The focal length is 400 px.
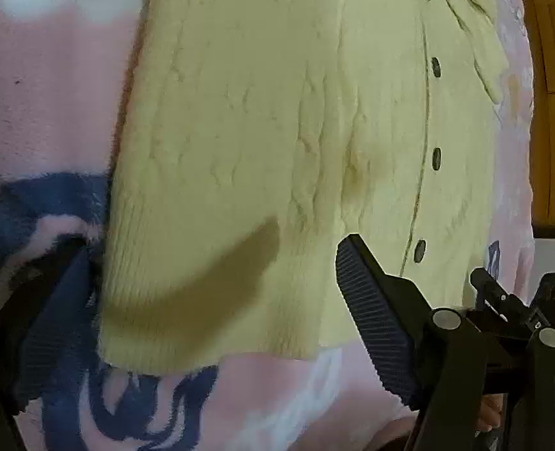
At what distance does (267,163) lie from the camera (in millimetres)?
138

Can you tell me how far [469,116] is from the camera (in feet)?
1.079

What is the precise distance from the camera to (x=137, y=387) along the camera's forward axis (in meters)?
0.116

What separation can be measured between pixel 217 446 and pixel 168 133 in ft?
0.431

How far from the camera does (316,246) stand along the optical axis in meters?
0.165

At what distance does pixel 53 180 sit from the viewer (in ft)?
0.284

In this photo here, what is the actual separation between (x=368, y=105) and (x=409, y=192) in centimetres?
7.0

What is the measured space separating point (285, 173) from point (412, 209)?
122 mm

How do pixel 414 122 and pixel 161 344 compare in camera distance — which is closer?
pixel 161 344

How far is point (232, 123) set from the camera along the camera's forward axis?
0.124 metres

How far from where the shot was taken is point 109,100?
0.093 m

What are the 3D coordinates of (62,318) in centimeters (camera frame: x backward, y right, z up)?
(-8.1, -4.8, -2.4)

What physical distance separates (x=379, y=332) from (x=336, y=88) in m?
0.109

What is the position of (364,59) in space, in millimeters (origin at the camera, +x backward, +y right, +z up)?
(-182, 45, 80)

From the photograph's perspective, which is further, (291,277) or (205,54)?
(291,277)

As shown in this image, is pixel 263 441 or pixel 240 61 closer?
pixel 240 61

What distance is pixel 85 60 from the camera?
3.32 inches

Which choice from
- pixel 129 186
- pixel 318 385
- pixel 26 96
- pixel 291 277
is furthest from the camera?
pixel 318 385

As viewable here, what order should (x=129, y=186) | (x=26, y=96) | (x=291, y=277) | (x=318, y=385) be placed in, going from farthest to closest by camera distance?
(x=318, y=385) > (x=291, y=277) > (x=129, y=186) > (x=26, y=96)

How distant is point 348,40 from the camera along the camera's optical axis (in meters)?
0.171

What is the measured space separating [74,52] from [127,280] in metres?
0.063

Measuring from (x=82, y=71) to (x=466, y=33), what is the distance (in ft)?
1.192

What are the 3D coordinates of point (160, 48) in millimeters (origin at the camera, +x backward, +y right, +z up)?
(-101, -33, 50)
